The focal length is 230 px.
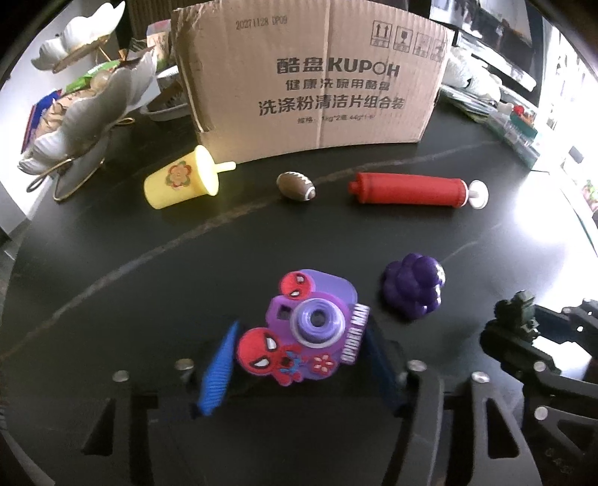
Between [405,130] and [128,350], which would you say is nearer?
[128,350]

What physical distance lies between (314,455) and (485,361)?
12.4 centimetres

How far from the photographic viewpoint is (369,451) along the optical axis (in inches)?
3.50

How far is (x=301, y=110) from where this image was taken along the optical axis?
159 mm

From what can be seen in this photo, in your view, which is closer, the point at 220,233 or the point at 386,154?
the point at 220,233

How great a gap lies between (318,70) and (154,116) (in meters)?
0.289

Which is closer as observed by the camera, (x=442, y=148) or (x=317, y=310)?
(x=317, y=310)

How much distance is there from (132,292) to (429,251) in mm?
218

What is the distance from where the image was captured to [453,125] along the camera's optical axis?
0.266 meters

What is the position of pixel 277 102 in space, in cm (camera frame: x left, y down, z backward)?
(1.7, -12.2, -14.8)

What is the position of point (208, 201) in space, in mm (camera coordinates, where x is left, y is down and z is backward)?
(74, -48, -174)

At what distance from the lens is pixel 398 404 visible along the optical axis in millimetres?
63

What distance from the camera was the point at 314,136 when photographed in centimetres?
18.7

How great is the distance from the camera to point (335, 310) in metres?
0.104

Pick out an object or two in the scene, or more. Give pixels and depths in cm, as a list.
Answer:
- cardboard box (314, 82): 13.7 cm
- black worktop (149, 280): 14.0 cm

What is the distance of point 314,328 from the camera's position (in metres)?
0.101

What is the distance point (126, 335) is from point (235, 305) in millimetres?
84

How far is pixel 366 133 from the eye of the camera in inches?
7.72
